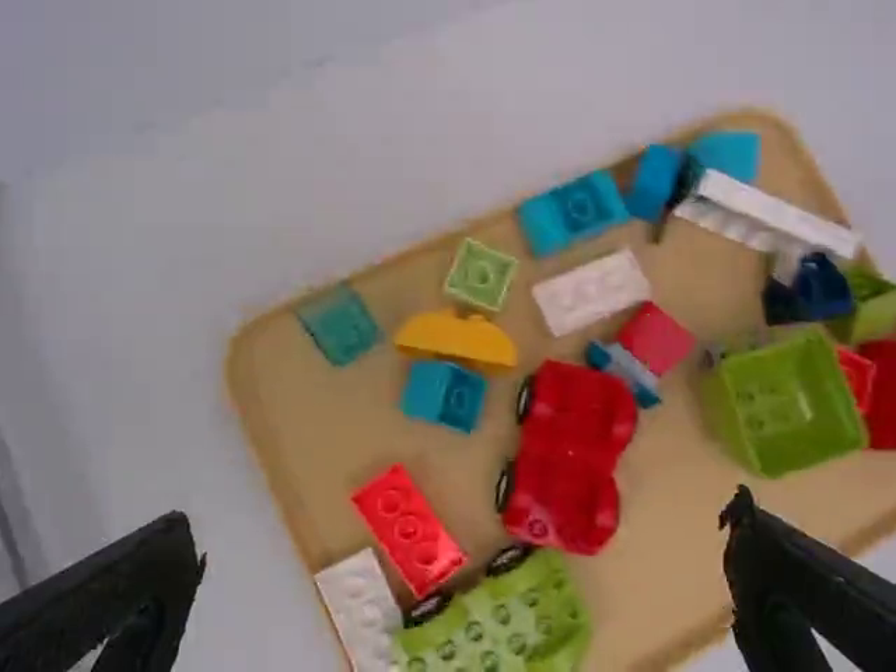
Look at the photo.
Distance from the jaw tips to the yellow block seen at (457,342) along the approach axis? No need to be exact. 19 cm
